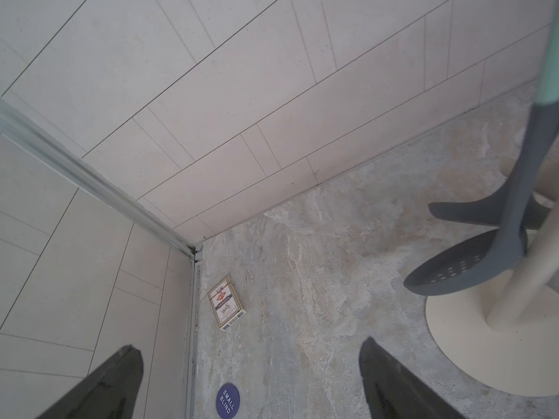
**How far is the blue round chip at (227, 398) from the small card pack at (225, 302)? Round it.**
Approx. 15cm.

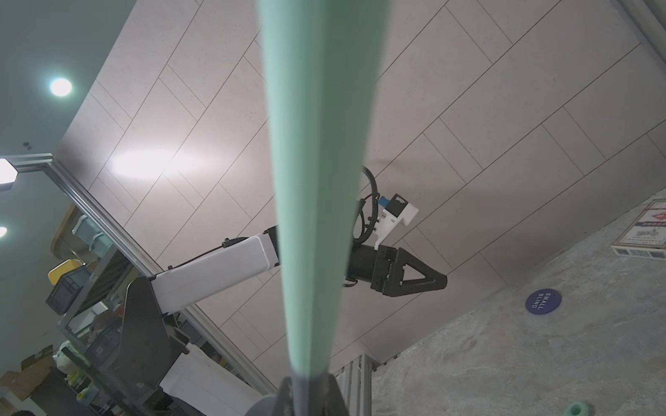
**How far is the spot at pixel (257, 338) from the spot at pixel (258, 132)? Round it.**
Approx. 52cm.

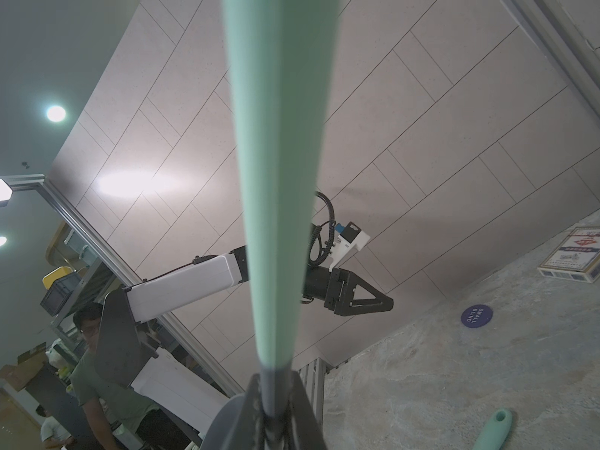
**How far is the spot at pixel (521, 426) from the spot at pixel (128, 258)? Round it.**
Approx. 93cm.

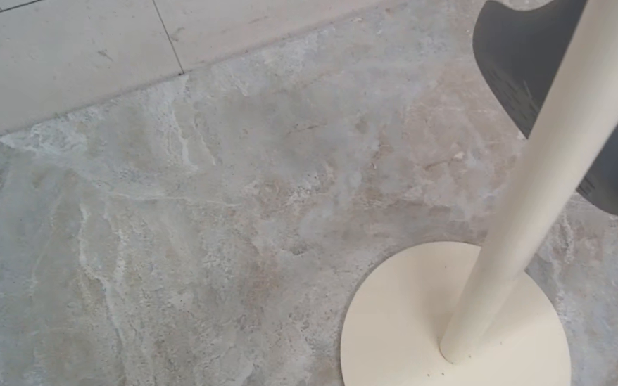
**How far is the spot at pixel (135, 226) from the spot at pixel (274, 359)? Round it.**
Approx. 14cm.

